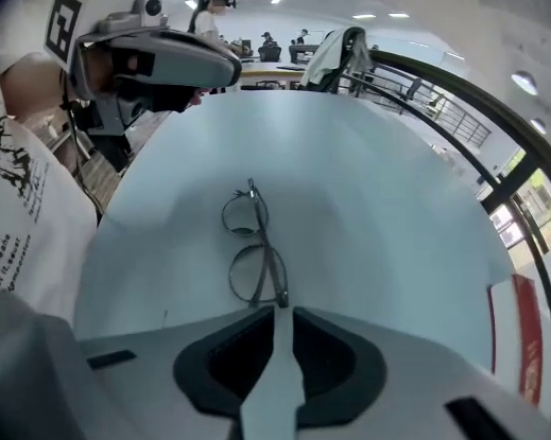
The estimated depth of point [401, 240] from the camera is 17cm.
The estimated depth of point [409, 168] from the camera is 26cm.
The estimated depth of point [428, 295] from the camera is 12cm.
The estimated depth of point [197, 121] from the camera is 36cm.
